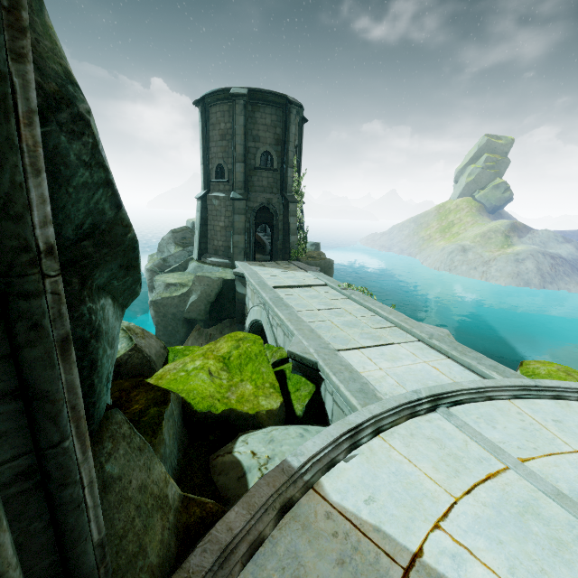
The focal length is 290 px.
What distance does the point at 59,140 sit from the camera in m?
1.54

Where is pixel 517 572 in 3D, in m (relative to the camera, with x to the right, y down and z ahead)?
(2.32, 2.88, 2.94)

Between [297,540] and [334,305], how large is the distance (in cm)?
832

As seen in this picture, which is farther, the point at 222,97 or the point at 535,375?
the point at 222,97

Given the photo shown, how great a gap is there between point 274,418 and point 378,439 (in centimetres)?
222

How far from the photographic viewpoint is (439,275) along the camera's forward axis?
149ft

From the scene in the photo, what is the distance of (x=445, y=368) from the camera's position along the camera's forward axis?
6945 mm

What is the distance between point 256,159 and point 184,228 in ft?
30.0

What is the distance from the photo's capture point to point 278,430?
5.57 m

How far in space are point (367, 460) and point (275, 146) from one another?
17.7 metres

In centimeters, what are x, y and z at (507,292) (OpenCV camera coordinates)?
(2799, 41, 3709)

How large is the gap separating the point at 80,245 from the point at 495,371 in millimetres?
7837

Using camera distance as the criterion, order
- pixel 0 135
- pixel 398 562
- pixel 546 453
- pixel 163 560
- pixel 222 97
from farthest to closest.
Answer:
pixel 222 97
pixel 546 453
pixel 398 562
pixel 163 560
pixel 0 135

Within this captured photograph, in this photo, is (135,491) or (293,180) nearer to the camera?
(135,491)

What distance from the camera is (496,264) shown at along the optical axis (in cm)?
4062

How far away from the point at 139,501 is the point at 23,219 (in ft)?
9.36

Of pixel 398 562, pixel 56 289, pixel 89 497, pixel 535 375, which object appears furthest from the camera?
pixel 535 375

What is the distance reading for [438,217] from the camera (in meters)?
64.1

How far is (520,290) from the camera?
3706 cm

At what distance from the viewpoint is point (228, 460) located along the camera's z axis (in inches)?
188

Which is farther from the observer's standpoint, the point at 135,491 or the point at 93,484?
the point at 135,491

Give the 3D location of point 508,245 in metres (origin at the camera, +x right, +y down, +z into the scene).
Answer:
(33.08, -6.62, 43.66)

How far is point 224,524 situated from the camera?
121 inches
